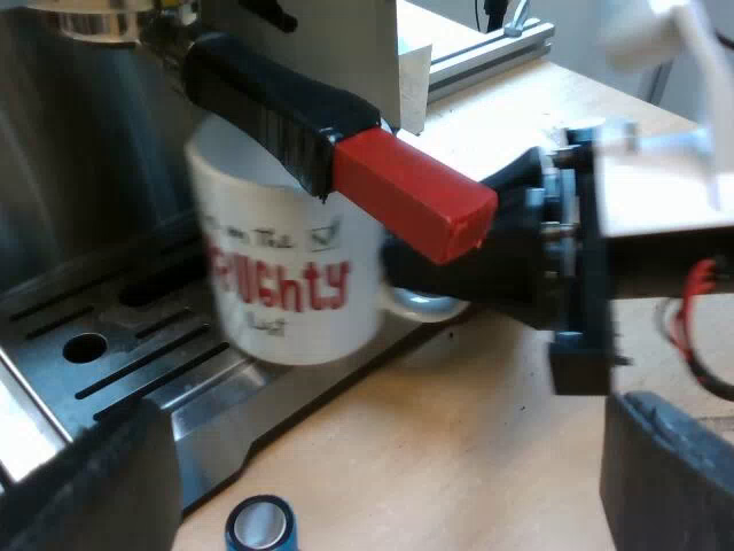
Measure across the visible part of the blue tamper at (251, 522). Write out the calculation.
Real size ≈ 2.4 cm
Opposite edges: (226, 522), (295, 522)
Apparent size = 295 - 226 = 69 px
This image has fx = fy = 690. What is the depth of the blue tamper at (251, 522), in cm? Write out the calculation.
Depth = focal length * real size / apparent size = 690 * 2.4 / 69 = 24.0 cm
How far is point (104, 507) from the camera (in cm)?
9.3
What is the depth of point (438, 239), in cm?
18.0
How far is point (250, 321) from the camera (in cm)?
30.3
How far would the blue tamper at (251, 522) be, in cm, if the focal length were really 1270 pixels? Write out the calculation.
Depth = focal length * real size / apparent size = 1270 * 2.4 / 69 = 44.2 cm
